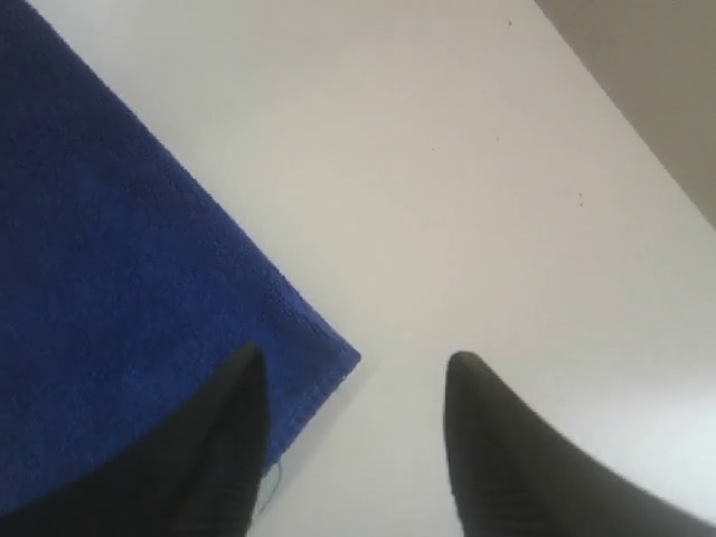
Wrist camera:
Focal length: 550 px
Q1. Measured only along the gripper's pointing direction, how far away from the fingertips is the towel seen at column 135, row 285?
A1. 6.5 cm

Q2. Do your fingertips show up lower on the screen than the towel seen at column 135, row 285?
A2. Yes

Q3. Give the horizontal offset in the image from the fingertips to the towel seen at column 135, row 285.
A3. Left by 7.1 cm

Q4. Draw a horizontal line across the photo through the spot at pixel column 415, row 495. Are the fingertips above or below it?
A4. Above

